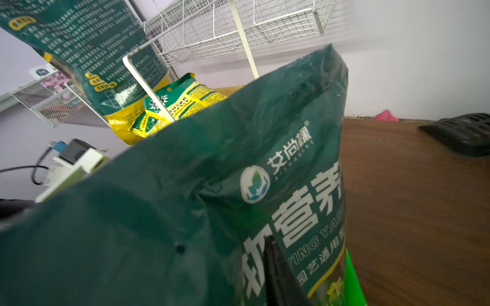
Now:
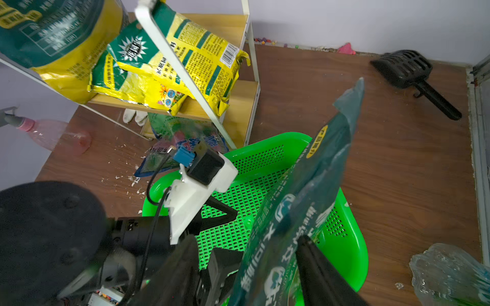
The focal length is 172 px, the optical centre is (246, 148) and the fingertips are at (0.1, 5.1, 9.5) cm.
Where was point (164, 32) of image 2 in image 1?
[182, 91]
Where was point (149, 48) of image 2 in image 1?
[168, 101]
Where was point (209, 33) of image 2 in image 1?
[214, 92]
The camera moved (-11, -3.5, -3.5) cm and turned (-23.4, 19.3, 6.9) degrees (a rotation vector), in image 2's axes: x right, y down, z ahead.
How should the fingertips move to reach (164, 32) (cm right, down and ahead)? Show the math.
Match in image 1: (182, 91)
Lens distortion: small
Corrected for the turn = (182, 91) rotated by (23.4, -19.3, -6.9) degrees = (49, -20)
Parallax in x = 49 - 164 = -115 px
Pixels from centre = 49 - 246 = -197 px
Depth = (focal length · move right - pixels from centre · move ahead) / parallax = (172 · (-11) - (-197) · (-3.5)) / (-115) = (-1892 - 689.5) / (-115) = -2581.5 / (-115) = 22.4 cm
Right of the camera ≈ -10.7 cm
Down from the camera ≈ -14.3 cm
From the fingertips = (right, down, depth) - fingertips = (-10.7, -14.3, 22.4) - (0.1, 5.1, 9.5) = (-10.8, -19.4, 12.9) cm
Would closing now pinch that exact spot? no
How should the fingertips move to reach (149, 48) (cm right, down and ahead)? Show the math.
Match in image 1: (168, 101)
Lens distortion: small
Corrected for the turn = (168, 101) rotated by (23.4, -19.3, -6.9) degrees = (28, -1)
Parallax in x = 28 - 149 = -121 px
Pixels from centre = 28 - 246 = -218 px
Depth = (focal length · move right - pixels from centre · move ahead) / parallax = (172 · (-11) - (-218) · (-3.5)) / (-121) = (-1892 - 763) / (-121) = -2655 / (-121) = 21.9 cm
Right of the camera ≈ -12.4 cm
Down from the camera ≈ -12.0 cm
From the fingertips = (right, down, depth) - fingertips = (-12.4, -12.0, 21.9) - (0.1, 5.1, 9.5) = (-12.5, -17.1, 12.4) cm
Would closing now pinch that exact spot? no
